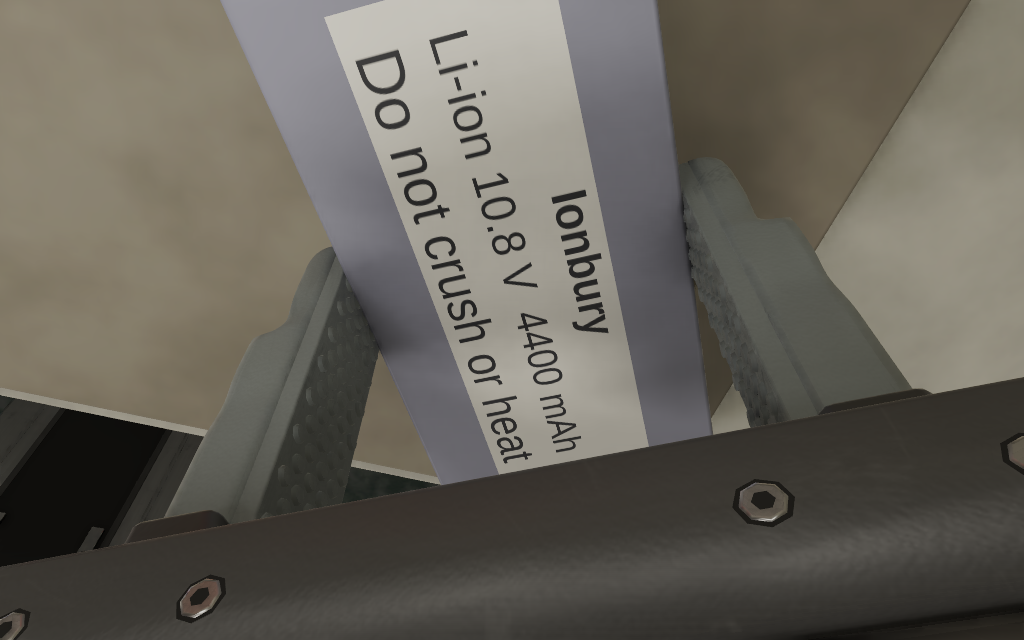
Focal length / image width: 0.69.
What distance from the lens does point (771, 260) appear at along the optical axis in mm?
106

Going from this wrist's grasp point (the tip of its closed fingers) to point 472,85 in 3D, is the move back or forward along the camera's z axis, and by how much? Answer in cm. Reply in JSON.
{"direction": "back", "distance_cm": 3.4}

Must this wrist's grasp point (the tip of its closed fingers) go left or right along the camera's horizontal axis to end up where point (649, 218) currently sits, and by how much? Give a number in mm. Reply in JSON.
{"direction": "right", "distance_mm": 24}

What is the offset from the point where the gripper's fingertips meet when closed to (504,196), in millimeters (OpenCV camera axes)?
(-3, -6, -22)

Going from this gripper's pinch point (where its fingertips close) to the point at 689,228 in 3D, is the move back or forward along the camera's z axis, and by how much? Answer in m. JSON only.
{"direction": "back", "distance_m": 0.021}

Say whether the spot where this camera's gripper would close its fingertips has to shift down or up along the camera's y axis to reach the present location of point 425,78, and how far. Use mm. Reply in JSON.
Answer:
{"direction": "up", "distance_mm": 24}

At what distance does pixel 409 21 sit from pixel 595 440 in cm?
9.8

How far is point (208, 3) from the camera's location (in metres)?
0.169

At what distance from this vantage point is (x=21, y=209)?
20.0 cm

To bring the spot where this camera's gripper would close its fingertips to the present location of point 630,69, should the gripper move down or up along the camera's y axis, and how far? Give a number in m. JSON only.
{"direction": "up", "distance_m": 0.025}

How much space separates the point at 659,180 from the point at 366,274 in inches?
2.28

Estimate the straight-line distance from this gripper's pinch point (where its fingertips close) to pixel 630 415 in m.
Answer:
0.046

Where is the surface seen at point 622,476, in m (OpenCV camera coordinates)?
(0.010, 0.014, 0.064)

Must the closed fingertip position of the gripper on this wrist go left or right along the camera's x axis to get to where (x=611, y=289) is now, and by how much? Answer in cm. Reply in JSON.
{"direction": "right", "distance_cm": 1.8}

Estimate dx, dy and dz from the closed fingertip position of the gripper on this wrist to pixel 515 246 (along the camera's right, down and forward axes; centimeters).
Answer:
(-0.1, 0.2, -1.6)

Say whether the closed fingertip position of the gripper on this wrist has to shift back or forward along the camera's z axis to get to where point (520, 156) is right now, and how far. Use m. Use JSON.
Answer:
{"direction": "back", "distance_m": 0.027}

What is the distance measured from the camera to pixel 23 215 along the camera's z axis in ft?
0.659

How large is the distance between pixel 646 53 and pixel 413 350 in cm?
7.4

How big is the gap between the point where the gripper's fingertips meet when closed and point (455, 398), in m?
0.036

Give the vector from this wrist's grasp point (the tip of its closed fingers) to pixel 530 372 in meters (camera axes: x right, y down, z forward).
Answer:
(0.002, 0.027, 0.001)
